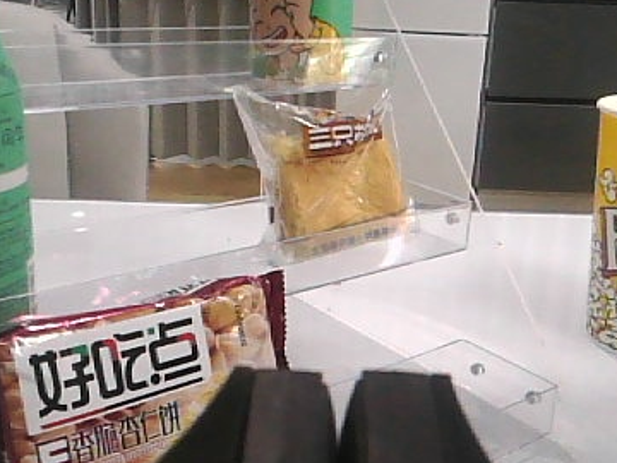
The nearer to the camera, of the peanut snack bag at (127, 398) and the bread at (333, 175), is the peanut snack bag.
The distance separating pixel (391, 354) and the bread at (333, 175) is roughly eighteen centimetres.
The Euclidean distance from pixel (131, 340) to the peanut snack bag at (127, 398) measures two centimetres.
